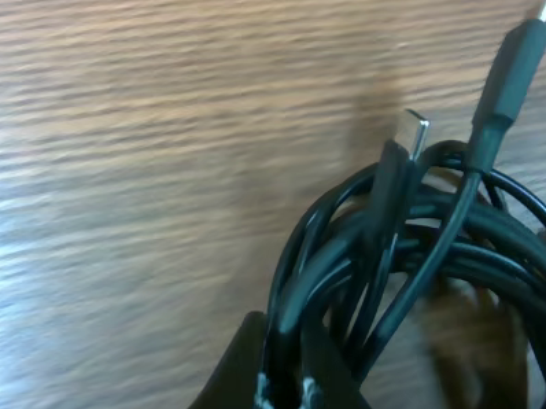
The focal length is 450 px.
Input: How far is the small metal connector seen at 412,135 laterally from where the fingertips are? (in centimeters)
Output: 3.4 cm right.
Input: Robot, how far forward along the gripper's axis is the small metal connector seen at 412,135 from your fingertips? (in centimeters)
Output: About 4.0 cm.
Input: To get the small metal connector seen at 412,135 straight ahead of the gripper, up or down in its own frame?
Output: Up.
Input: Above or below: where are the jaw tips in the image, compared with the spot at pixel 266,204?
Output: Below.
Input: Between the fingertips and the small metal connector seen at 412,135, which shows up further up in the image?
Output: The small metal connector seen at 412,135.
